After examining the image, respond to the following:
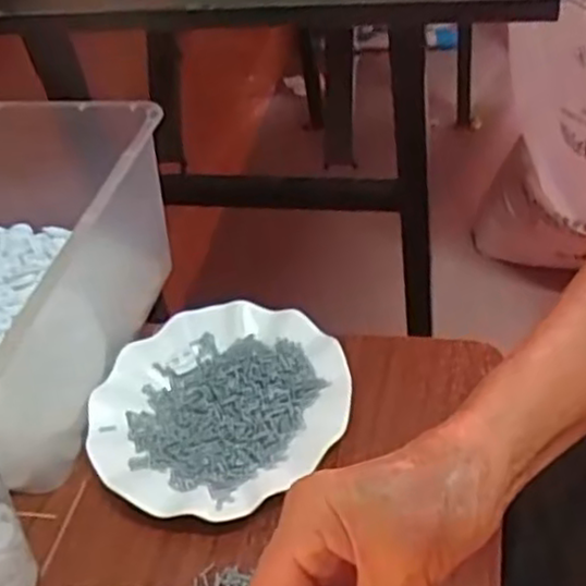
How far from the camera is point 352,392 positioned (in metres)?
0.539

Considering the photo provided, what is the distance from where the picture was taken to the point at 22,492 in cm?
54.0

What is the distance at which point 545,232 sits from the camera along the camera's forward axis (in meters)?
1.263

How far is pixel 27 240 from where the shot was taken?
70.6 cm

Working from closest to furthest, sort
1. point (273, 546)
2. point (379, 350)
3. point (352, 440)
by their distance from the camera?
1. point (273, 546)
2. point (352, 440)
3. point (379, 350)

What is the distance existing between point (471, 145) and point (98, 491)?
4.920 ft

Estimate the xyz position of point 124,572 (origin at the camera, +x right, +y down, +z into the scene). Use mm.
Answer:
(-107, 180, 490)

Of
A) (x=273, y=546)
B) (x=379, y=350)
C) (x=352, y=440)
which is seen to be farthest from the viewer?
(x=379, y=350)

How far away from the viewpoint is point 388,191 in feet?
2.606

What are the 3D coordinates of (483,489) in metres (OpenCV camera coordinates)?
(0.073, 0.076, 0.284)

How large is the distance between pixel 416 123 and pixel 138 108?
25.5 centimetres

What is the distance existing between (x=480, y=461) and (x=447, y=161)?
161.5cm

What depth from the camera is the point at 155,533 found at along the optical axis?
0.506 meters

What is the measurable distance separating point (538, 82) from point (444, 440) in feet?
2.919

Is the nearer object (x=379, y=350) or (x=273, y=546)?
(x=273, y=546)

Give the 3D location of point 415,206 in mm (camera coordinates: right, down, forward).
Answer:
(129, -89, 793)

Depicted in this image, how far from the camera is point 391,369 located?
565mm

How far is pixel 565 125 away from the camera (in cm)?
109.6

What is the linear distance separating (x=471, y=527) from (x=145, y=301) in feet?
1.411

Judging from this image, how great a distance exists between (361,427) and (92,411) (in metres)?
0.196

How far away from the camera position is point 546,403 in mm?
312

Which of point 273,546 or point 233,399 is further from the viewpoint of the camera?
point 233,399
